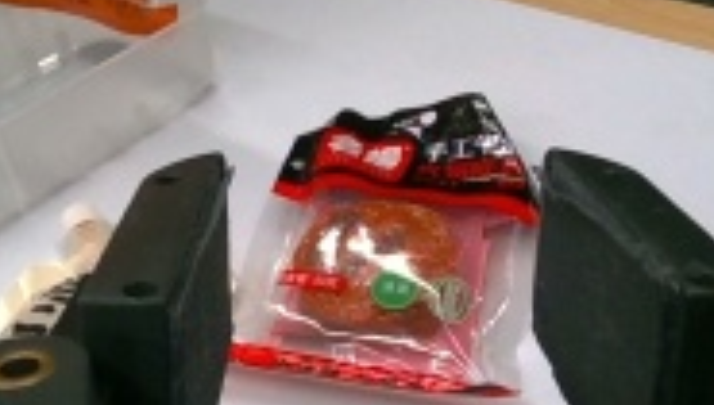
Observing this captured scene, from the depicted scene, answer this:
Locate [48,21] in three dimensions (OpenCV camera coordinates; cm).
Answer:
(-19.1, -11.2, 50.4)

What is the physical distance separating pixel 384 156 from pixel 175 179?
10.57 inches

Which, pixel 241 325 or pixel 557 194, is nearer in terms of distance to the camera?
pixel 557 194

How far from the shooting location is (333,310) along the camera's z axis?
0.299 meters

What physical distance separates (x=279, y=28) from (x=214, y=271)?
43.7 centimetres

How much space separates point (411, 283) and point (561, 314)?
20.2 centimetres

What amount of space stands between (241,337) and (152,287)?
0.793 feet

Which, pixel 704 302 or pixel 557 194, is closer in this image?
pixel 704 302

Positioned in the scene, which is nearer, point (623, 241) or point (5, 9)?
point (623, 241)

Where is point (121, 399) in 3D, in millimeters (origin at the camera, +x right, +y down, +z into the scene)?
(-20, 17, 73)

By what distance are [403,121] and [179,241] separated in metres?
0.306

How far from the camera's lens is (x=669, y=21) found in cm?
47.4

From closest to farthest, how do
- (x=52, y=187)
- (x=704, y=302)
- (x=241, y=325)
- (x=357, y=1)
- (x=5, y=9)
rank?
(x=704, y=302), (x=241, y=325), (x=52, y=187), (x=5, y=9), (x=357, y=1)

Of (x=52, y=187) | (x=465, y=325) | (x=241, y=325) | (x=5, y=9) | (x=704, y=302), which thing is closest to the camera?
(x=704, y=302)

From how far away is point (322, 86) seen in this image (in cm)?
45.1

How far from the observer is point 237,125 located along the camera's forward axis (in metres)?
0.435

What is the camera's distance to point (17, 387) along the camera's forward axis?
0.215 feet

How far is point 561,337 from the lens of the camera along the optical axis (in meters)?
0.098

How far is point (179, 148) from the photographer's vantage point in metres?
0.426

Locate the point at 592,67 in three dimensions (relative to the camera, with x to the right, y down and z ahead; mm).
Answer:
(118, -68, 425)

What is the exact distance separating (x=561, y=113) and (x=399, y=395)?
174 mm

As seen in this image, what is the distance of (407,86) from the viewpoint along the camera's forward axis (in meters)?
0.438

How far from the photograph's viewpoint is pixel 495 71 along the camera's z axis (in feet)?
1.432
